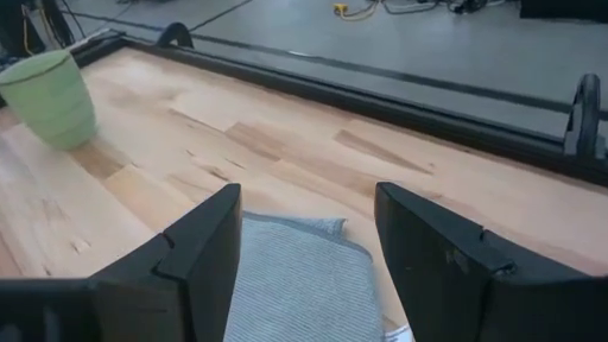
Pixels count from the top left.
Image-space vertical direction of the grey cloth at (306, 299) relative to the green mug: up or down?
down
Using the grey cloth at (306, 299) as the baseline, is the green mug closer to the camera or farther from it?
farther
Which way must the green mug move to reach the grey cloth at (306, 299), left or right?
right
